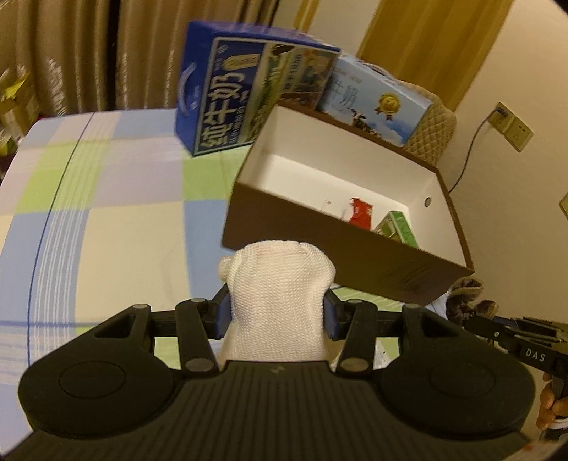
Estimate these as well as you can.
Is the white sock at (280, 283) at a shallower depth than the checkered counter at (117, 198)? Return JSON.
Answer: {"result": true}
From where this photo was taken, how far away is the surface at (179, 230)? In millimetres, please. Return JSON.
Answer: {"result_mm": 341}
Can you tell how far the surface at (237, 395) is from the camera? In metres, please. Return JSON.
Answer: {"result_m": 0.050}
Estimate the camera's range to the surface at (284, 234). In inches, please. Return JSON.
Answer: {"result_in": 11.9}
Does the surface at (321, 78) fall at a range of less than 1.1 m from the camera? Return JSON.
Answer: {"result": true}
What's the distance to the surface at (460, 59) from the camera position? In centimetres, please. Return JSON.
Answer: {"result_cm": 58.2}
